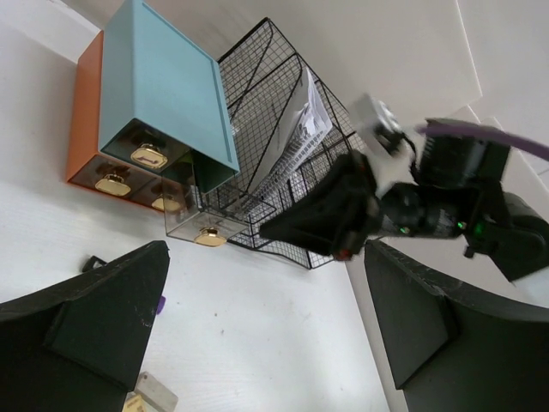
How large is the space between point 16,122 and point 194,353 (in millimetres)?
357

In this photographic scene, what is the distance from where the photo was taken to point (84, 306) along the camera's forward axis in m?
0.09

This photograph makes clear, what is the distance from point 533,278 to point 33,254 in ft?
1.61

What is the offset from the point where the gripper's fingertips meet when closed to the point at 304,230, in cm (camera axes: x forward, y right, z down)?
(18.2, 3.3, 0.3)

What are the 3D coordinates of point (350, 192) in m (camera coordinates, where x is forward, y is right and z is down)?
(0.297, 0.065, -0.016)

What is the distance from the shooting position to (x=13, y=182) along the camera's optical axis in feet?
1.17

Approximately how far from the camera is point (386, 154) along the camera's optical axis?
0.875ft

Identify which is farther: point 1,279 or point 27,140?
point 27,140

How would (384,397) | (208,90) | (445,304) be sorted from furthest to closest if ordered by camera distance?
(384,397) → (208,90) → (445,304)

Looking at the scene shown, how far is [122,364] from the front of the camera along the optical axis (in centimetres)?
10.6

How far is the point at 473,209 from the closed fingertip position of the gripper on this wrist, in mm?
255

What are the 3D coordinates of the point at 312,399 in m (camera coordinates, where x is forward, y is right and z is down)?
(0.605, 0.065, 0.342)

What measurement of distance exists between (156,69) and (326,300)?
630mm

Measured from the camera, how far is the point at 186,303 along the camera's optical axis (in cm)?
47.4

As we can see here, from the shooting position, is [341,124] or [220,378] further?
[341,124]

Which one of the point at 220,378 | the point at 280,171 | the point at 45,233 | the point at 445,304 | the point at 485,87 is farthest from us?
the point at 485,87

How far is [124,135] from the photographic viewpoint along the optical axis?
0.36 m

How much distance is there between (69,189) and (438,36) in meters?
0.81

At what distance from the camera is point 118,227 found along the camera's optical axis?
438 mm

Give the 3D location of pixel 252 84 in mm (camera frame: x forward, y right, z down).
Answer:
(696, -50, -262)

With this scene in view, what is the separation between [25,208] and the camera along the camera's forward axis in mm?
356

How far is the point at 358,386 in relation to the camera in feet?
2.49

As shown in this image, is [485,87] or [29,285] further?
[485,87]

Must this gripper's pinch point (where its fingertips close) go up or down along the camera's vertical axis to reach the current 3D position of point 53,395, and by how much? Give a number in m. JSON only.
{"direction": "down", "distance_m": 0.026}

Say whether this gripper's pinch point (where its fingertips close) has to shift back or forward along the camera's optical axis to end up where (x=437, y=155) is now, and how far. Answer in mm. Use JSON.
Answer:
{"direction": "forward", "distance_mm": 152}

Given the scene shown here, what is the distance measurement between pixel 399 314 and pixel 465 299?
32mm

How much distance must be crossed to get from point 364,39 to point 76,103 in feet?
1.93
